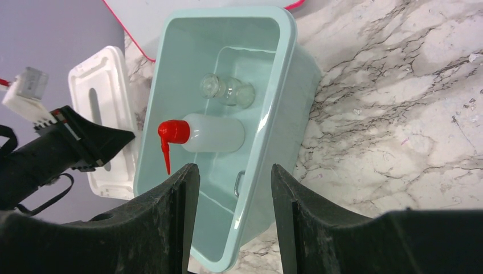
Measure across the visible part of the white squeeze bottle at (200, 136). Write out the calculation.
Physical size: about 6.1 cm
Endpoints: (193, 113), (206, 152)
Size in the image = sqrt((206 - 193)^2 + (152 - 113)^2) = 41 px
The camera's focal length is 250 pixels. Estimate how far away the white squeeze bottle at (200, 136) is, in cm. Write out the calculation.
Distance from the camera = focal length * physical size / size in the image = 250 * 6.1 / 41 = 37.2 cm
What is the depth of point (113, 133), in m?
0.403
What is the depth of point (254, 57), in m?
0.410
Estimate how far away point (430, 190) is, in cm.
27.1
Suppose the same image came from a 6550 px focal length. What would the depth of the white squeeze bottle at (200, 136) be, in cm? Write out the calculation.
Distance from the camera = focal length * physical size / size in the image = 6550 * 6.1 / 41 = 974.5 cm
